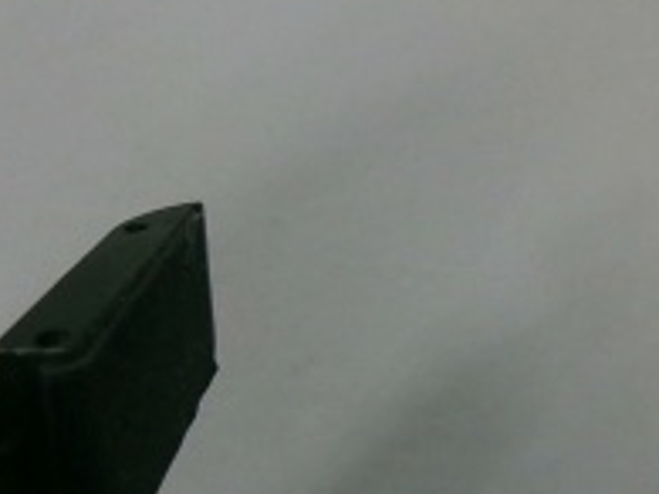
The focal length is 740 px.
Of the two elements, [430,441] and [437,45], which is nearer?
[430,441]

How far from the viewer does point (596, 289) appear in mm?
151

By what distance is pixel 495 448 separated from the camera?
0.143 meters

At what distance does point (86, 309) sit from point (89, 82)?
0.143m

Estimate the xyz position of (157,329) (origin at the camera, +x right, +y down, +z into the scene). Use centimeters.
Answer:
(-1.8, 0.9, 8.3)

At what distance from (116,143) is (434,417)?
10.5cm

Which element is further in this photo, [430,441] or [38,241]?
[38,241]

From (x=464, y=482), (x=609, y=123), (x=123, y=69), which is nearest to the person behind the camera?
(x=464, y=482)

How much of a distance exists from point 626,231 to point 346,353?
0.218ft

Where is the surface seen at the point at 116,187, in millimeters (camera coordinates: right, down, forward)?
(-52, -15, 186)

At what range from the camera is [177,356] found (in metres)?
0.088

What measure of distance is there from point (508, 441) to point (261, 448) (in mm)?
49

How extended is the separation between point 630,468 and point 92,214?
0.133m

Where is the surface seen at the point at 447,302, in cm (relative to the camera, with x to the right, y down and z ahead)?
(2.6, 1.2, 15.7)

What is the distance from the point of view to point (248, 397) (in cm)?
15.8

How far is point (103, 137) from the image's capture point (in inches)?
7.62

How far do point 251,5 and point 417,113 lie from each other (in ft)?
0.200

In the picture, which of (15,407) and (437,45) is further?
(437,45)

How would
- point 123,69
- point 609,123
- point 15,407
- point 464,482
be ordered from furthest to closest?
point 123,69, point 609,123, point 464,482, point 15,407

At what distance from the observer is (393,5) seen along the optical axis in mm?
194

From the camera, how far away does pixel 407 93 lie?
0.181 meters

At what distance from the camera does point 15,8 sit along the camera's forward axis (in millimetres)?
220

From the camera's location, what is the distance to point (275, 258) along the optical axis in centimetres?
16.9
